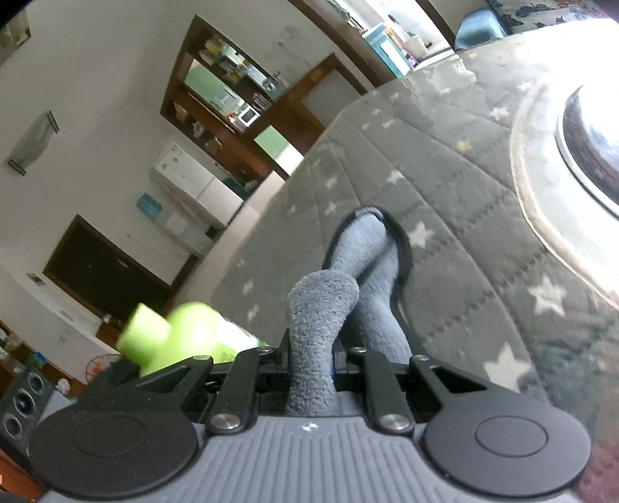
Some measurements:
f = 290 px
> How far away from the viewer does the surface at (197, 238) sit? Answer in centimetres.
416.7 centimetres, roughly.
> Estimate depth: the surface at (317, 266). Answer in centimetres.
Estimated at 28.6 centimetres.
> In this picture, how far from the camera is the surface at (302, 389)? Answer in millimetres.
The depth is 90 millimetres.
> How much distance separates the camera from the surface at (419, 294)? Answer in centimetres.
The camera is 17.7 centimetres from the surface at (419, 294).
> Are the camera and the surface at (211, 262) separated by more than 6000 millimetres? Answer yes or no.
no
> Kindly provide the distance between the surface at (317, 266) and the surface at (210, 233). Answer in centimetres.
roughly 429.3 centimetres
